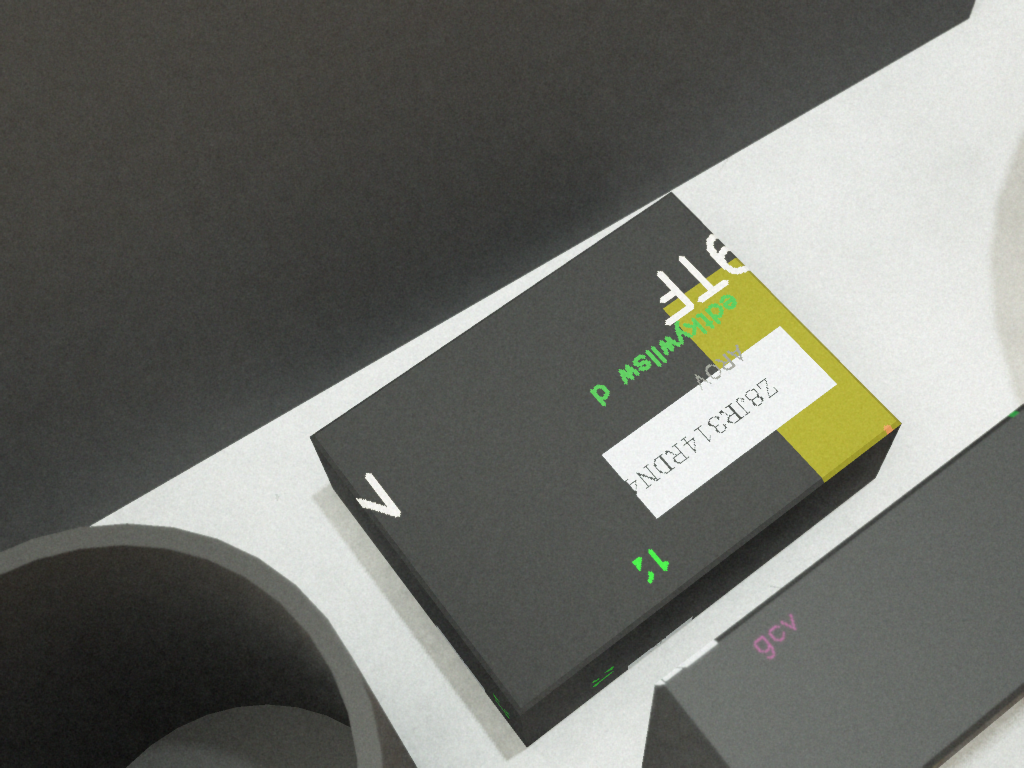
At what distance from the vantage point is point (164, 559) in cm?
18.2

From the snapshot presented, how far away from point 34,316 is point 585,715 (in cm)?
12.2

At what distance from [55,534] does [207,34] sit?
7.2 centimetres

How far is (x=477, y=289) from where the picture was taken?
11.53 inches

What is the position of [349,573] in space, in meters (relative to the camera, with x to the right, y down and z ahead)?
(-0.032, 0.038, 0.271)

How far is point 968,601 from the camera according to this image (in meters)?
0.17

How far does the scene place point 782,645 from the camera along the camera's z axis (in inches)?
6.82

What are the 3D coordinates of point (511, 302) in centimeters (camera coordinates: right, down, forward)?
(0.0, -1.6, 26.5)

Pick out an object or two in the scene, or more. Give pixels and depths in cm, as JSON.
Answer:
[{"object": "box", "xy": [603, 460], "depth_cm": 24.9}]

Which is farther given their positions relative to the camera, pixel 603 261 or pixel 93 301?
pixel 603 261

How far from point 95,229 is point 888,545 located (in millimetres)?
126

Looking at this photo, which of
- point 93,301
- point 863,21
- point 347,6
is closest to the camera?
point 347,6

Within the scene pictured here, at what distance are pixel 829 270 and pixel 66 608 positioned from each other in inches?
6.93

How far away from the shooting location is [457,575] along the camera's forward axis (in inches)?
9.49

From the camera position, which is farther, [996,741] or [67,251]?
[996,741]

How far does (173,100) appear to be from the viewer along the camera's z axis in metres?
0.20

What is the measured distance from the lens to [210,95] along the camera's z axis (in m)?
0.20

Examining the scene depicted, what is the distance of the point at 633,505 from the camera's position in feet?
0.81
